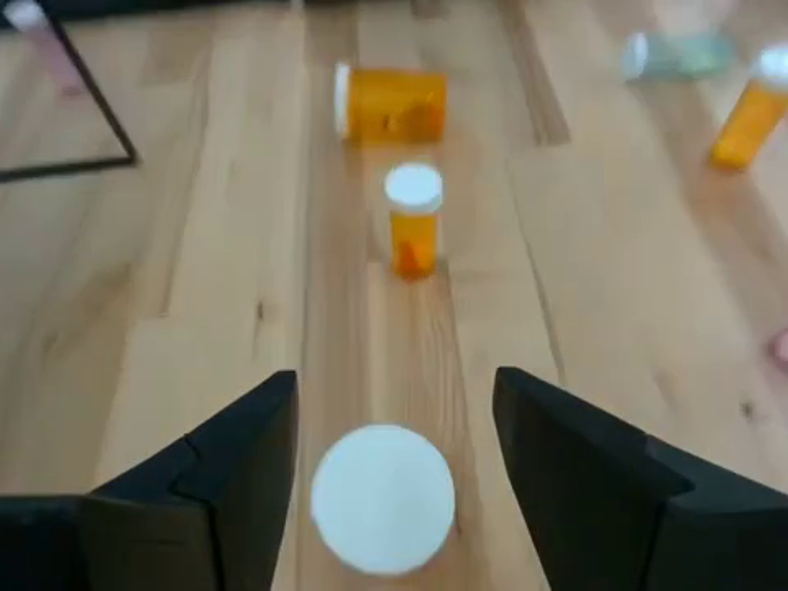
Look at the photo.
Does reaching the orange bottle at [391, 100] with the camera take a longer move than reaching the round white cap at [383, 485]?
Yes
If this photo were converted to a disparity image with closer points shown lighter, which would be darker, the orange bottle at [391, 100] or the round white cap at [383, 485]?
The orange bottle
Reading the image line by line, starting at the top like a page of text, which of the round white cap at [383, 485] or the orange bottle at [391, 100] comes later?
The round white cap
